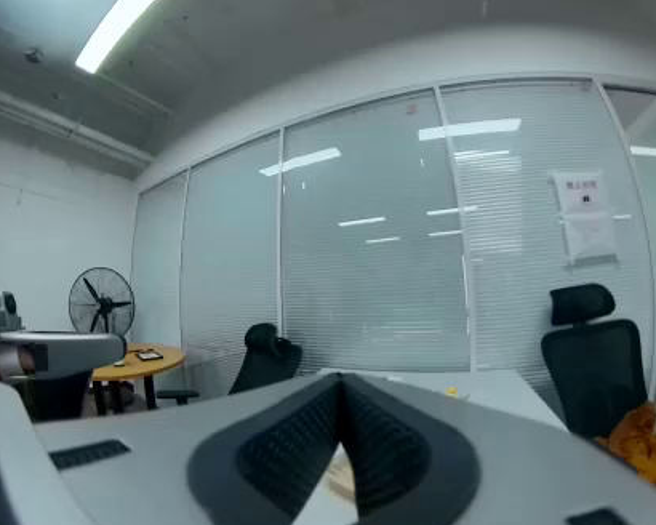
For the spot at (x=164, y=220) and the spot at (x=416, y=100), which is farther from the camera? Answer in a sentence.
The spot at (x=164, y=220) is the farther one.
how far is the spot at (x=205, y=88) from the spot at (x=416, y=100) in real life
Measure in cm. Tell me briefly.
Best guess: 241 centimetres.
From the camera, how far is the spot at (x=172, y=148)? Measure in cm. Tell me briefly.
Approximately 232 centimetres.
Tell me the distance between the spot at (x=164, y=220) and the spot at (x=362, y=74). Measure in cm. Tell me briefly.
Straight line: 225 centimetres.
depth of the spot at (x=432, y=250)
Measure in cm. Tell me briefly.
117 centimetres from the camera.
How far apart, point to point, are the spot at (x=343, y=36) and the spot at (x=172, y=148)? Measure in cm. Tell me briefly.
approx 213 centimetres
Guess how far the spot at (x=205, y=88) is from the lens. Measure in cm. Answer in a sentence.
It's roughly 225 centimetres from the lens.
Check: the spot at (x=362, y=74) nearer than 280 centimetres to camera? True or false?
true
